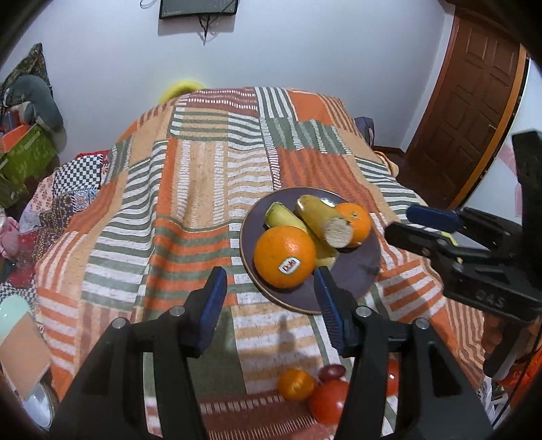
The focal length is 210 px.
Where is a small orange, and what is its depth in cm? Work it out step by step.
Position in the image: (285, 253)
Edges: (262, 277), (307, 233)
Span in pixels = √((307 - 262)² + (277 - 233)²) = 63 px
Physical span ≈ 6.4 cm
Depth = focal length · physical span / span in pixels = 210 · 6.4 / 63 = 21.3 cm
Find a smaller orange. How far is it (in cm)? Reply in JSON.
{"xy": [296, 384], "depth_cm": 14.2}
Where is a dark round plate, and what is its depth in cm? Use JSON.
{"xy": [354, 271], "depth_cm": 25.2}
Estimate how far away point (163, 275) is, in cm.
21.1
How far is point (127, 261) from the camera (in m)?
0.213
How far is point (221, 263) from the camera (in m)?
0.236
